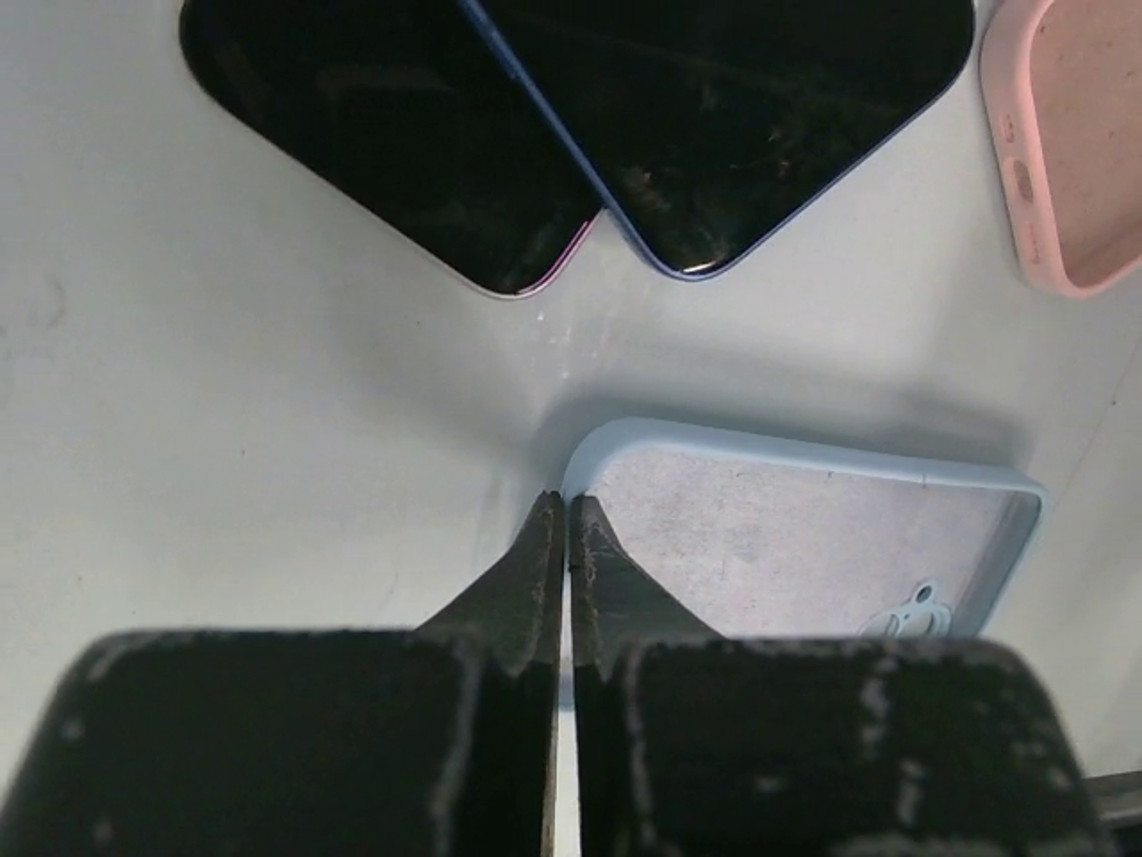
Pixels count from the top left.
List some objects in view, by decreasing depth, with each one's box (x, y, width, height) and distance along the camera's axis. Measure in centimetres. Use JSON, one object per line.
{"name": "pink phone case", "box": [981, 0, 161, 298], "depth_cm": 15.8}
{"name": "black smartphone", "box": [459, 0, 515, 280], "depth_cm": 11.7}
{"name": "black smartphone", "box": [180, 0, 420, 296], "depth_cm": 11.3}

